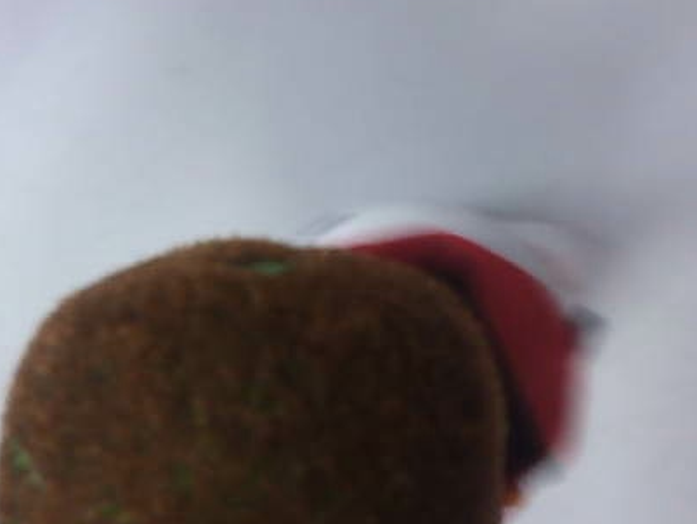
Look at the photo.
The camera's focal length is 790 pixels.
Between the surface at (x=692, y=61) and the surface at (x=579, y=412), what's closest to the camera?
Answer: surface at (x=692, y=61)
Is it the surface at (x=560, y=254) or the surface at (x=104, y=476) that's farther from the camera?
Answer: surface at (x=560, y=254)
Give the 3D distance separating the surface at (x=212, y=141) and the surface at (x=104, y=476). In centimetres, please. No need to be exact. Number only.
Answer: 11
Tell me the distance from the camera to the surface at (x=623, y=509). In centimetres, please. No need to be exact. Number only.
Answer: 18
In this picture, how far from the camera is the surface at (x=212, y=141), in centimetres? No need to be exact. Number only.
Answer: 17
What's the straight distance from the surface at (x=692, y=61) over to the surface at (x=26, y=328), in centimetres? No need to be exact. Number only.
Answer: 15
